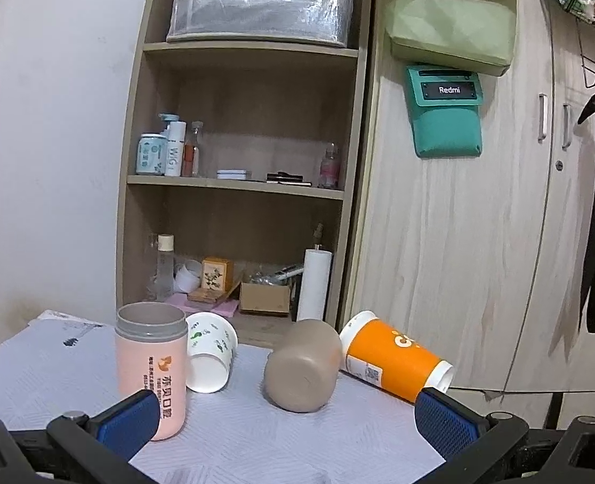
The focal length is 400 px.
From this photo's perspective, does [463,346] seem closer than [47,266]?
Yes

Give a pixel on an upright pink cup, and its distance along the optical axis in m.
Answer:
(152, 371), 0.283 m

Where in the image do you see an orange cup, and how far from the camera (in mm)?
[390,357], 439 mm

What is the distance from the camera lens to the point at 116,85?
1112 mm

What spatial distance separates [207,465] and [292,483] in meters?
0.072

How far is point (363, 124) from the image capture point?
0.777 metres

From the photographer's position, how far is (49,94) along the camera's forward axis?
1110mm

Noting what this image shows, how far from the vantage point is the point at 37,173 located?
1.144 metres

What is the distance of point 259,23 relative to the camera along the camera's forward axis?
0.732 meters

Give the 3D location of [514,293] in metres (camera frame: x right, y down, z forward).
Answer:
(0.450, 0.092, 0.729)

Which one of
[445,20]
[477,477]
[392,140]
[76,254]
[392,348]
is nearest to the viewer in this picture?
[477,477]

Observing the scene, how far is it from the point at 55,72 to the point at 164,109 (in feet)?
1.878

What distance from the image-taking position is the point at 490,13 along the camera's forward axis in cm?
56.2

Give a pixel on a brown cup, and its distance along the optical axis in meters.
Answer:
(303, 373), 0.374 meters

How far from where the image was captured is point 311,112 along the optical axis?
3.382ft

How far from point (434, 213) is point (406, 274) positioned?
127 millimetres

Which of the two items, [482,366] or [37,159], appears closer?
[482,366]

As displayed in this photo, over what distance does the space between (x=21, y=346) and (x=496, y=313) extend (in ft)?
2.752

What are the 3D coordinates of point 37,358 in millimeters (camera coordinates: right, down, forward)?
(-320, 132, 396)

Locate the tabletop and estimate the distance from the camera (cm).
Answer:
(270,445), 32.3 cm

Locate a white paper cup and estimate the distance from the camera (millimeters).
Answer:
[211, 360], 395 millimeters

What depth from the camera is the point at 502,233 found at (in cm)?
71.6
